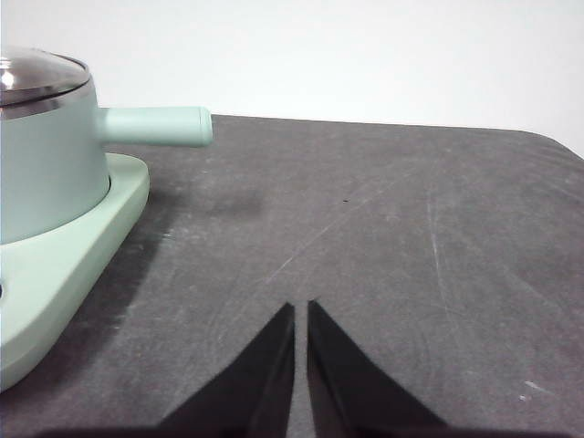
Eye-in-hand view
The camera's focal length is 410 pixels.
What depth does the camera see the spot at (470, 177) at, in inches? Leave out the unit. 21.3
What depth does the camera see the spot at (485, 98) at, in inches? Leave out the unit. 27.5
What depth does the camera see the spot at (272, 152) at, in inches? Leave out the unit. 22.7
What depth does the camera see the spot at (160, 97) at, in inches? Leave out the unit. 27.7
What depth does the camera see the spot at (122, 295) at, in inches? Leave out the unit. 12.3
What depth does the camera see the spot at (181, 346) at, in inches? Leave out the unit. 10.8
